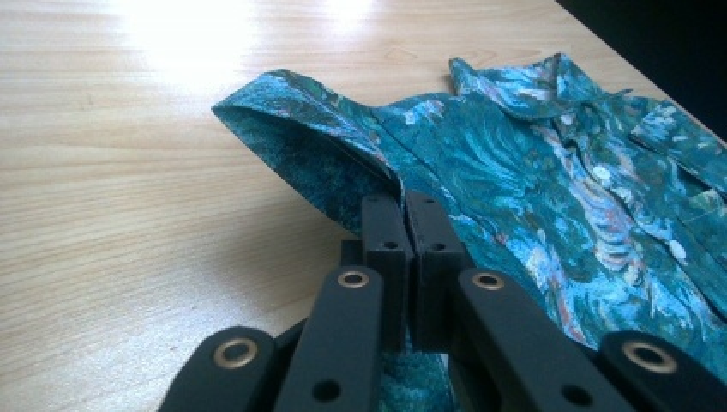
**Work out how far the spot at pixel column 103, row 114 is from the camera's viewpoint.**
Roughly 7.0in.

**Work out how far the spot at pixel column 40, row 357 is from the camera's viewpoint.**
Roughly 4.6in.

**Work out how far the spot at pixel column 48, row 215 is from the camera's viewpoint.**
Roughly 5.6in.

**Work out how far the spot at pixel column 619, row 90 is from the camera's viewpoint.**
Roughly 15.3in.

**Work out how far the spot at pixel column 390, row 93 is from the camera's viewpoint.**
Roughly 10.2in.

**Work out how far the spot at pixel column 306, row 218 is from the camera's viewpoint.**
Roughly 7.0in.

